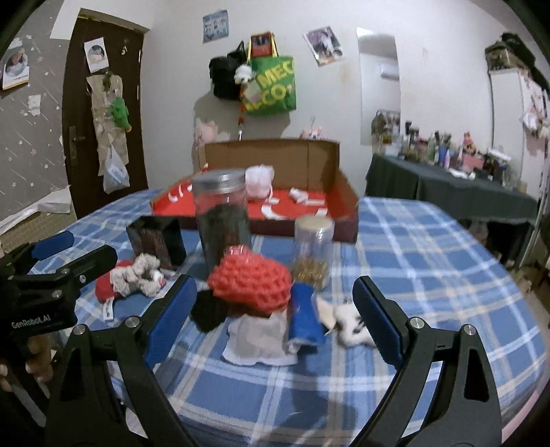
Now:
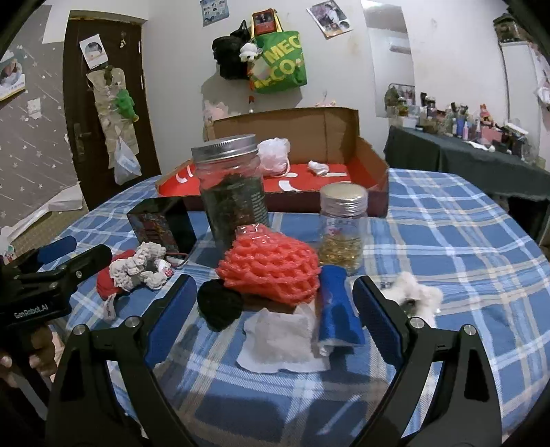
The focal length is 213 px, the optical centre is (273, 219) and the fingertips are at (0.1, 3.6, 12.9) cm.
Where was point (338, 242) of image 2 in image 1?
[308, 264]
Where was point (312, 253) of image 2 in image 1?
[286, 272]
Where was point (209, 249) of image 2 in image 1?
[198, 264]
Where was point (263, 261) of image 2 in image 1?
[246, 275]
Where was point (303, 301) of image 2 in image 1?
[277, 309]
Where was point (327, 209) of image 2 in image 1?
[299, 237]
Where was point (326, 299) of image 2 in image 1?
[295, 308]
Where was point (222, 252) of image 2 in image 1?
[211, 267]
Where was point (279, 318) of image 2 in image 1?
[257, 322]
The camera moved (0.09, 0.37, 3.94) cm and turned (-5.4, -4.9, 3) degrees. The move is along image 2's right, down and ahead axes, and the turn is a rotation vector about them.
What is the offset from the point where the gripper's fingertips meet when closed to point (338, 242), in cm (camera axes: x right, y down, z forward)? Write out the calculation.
Match in image 1: (308, 264)
Lens distortion: too large to triangulate
Depth ≈ 17.3 cm
Right of the camera ≈ 5.5 cm
Down from the camera ≈ 2.0 cm
From the fingertips = (right, down, depth) - fingertips = (5.5, 2.0, 17.3) - (0.1, 3.6, 12.9) = (5.4, -1.6, 4.4) cm
Between the fingers? no
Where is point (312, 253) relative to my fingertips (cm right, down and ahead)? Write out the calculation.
Match in image 1: (286, 272)
Lens distortion: small
With the camera's turn undone = (286, 272) rotated by (5.4, 4.9, -3) degrees = (306, 250)
Shift in x = 306 - 312 = -6 px, too small to triangulate
Depth ≈ 16.0 cm
Right of the camera ≈ 3.1 cm
Down from the camera ≈ 2.6 cm
From the fingertips = (right, down, depth) - fingertips = (3.1, 2.6, 16.0) - (0.1, 3.6, 12.9) = (3.0, -1.0, 3.1) cm
Between the fingers? no
